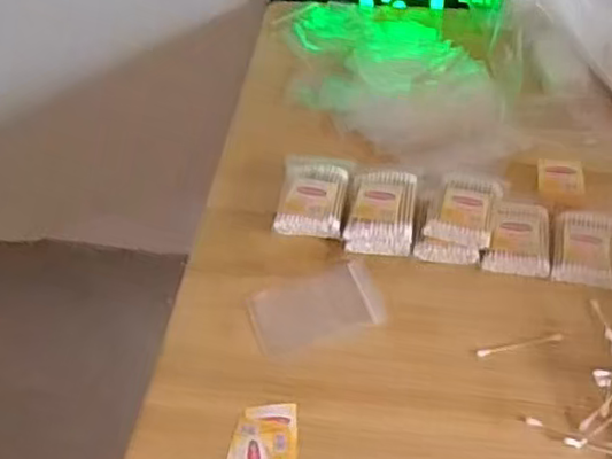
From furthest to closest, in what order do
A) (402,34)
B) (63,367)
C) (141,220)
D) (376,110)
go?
(141,220), (63,367), (402,34), (376,110)

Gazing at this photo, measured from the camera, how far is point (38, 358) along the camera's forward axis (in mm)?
1338

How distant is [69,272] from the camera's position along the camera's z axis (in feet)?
4.543

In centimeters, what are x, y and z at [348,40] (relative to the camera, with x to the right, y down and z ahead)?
(5.0, -21.8, 89.4)

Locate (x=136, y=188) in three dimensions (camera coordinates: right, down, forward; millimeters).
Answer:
(-319, -78, 1509)

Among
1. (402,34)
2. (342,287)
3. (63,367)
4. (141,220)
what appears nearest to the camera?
(342,287)

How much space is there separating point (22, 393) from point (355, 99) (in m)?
0.827

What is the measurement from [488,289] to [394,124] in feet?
0.695

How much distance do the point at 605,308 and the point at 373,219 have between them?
20.8 cm

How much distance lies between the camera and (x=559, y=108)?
0.763 metres

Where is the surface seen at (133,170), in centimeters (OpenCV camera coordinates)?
(-32.1, -11.2, 149.9)

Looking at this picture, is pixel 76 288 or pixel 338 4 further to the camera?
pixel 76 288

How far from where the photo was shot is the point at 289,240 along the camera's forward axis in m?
0.700

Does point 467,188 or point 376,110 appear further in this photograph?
point 376,110

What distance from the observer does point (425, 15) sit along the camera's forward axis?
93.7 cm

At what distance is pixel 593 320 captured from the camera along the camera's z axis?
0.619 metres

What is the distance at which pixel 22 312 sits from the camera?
137.1 centimetres

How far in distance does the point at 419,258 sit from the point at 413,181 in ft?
0.238

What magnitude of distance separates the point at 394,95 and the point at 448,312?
254mm

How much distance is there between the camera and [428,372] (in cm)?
60.6

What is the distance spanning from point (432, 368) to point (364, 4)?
509mm

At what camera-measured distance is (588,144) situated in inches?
29.50
